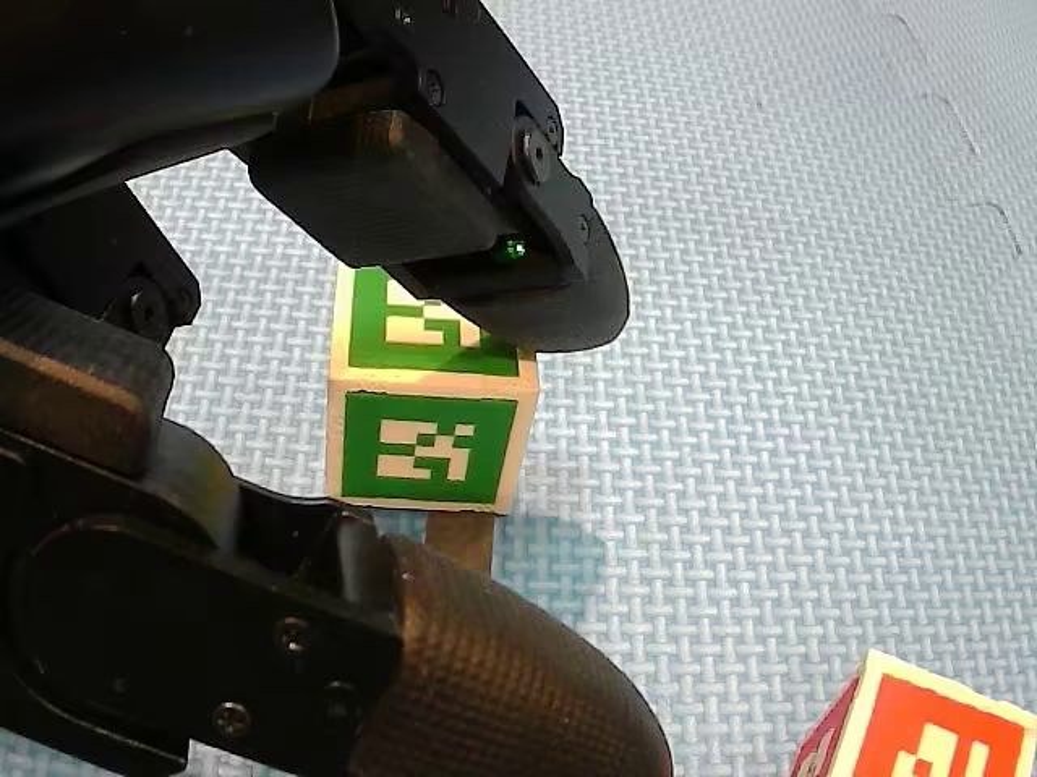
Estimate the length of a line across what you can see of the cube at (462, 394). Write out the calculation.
Physical span ≈ 3.1 cm
Opposite edges: (330, 384), (535, 400)
Span in pixels = √((535 − 330)² + (400 − 384)²) = 206 px
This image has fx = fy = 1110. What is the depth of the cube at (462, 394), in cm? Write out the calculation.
Distance from the camera = focal length × physical span ÷ span in pixels = 1110 × 3.1 ÷ 206 = 16.7 cm
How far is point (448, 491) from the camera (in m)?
0.187
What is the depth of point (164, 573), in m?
0.080
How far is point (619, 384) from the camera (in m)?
0.217
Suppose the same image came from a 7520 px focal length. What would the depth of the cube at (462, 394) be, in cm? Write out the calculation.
Distance from the camera = focal length × physical span ÷ span in pixels = 7520 × 3.1 ÷ 206 = 113.2 cm
